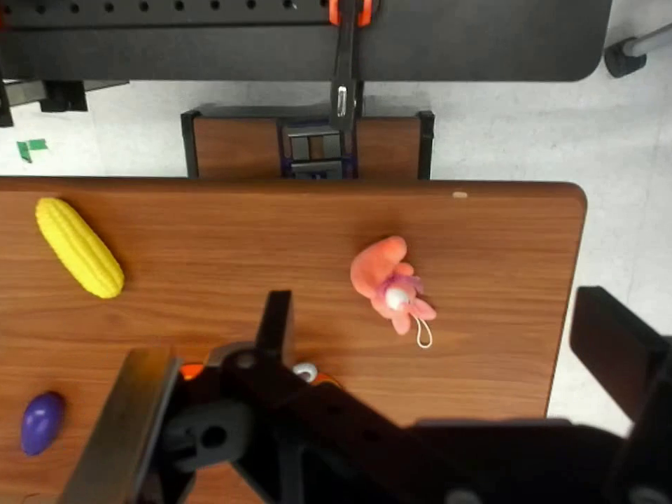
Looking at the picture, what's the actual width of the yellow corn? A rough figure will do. To fit around the yellow corn, the fingers should spread 4 cm.
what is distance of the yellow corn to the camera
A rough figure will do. From where the picture was taken, the yellow corn is about 42 cm away.
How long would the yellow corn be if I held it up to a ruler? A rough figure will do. The longest measurement of the yellow corn is around 10 cm.
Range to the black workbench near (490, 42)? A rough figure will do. From the viewpoint of this photo, the black workbench is 35 cm away.
